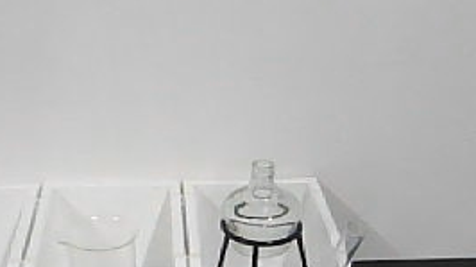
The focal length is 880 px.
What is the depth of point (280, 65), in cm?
95.5
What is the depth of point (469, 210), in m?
1.037
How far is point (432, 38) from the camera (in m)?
0.951
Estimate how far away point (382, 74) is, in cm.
96.0
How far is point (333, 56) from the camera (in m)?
0.947
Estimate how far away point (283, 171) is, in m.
1.005
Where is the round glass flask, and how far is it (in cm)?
(262, 221), 89.3 cm
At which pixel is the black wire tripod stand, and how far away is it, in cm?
(256, 242), 86.5 cm
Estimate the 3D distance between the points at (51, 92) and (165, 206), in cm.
18.0
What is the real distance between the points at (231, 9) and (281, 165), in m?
0.188
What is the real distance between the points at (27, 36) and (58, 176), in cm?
16.0
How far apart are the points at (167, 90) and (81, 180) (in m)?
0.142
